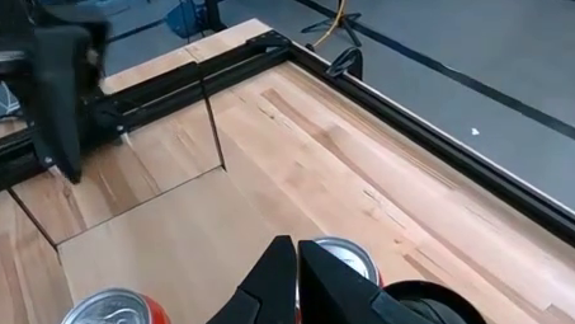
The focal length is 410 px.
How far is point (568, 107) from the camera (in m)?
1.843
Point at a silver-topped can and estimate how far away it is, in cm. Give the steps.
Location: (118, 315)
Edges: (66, 315), (166, 315)
Size in pixels = 166 - 66 = 100 px
True size: about 5.6 cm
Depth = focal length * true size / size in pixels = 410 * 5.6 / 100 = 23.0 cm
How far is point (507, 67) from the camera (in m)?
2.112
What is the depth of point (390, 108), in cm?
58.1
